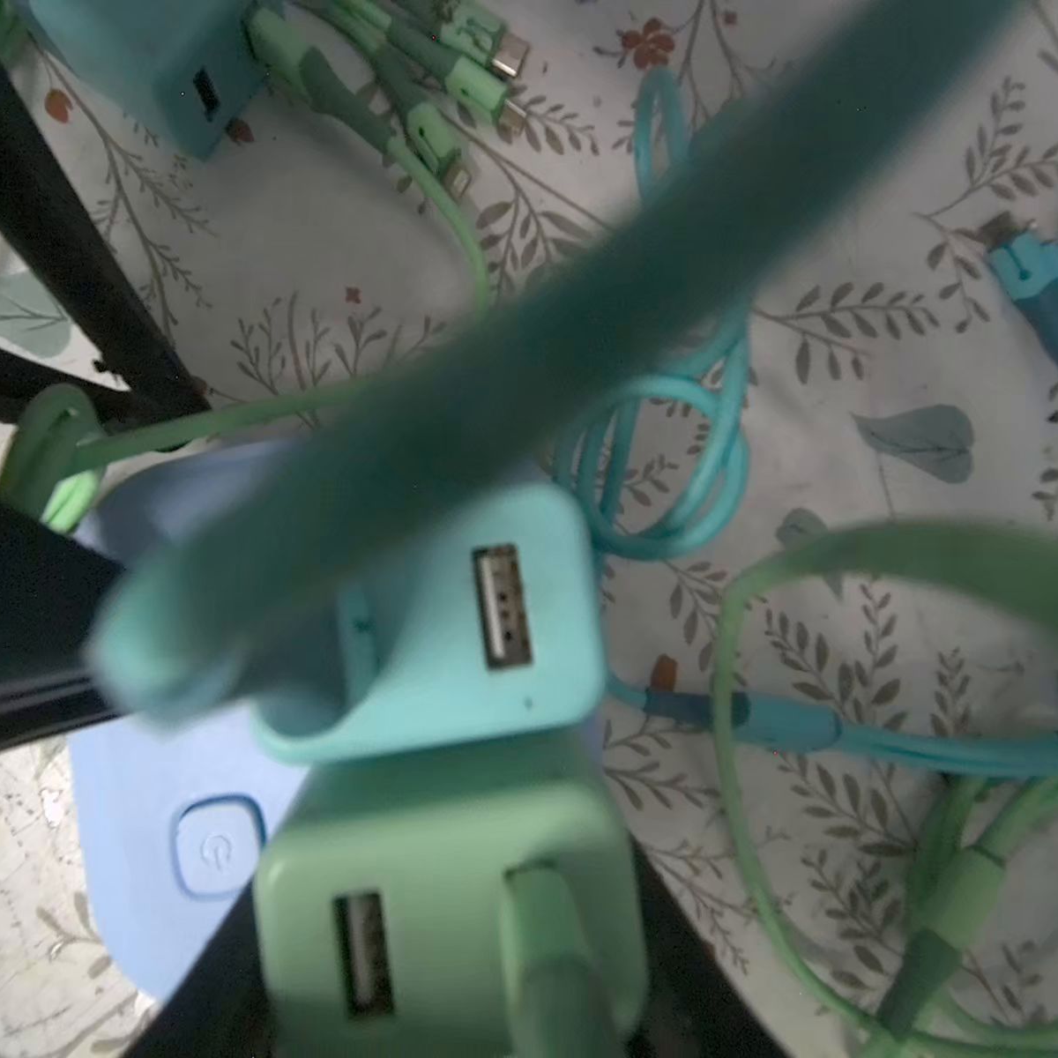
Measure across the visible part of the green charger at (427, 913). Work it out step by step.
Physical span ≈ 4.0 cm
Opposite edges: (259, 936), (636, 886)
Apparent span = √((636 - 259)² + (936 - 886)²) = 380 px
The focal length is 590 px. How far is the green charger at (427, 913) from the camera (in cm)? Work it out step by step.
Depth = focal length · physical span / apparent span = 590 · 4.0 / 380 = 6.2 cm
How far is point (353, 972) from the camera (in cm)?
6.2
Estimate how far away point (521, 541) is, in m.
0.067
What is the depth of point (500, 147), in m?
0.150
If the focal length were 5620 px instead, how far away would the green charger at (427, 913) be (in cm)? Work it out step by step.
Depth = focal length · physical span / apparent span = 5620 · 4.0 / 380 = 59.2 cm
